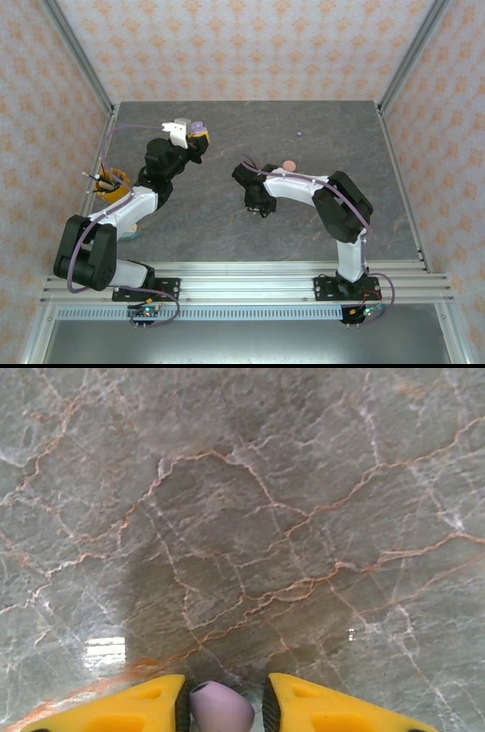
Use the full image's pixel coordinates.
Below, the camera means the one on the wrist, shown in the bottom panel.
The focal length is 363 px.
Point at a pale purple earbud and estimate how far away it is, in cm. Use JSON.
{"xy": [220, 722], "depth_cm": 8.6}
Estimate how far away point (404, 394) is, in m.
0.070
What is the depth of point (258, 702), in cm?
9.4
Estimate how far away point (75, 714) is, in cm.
6.8
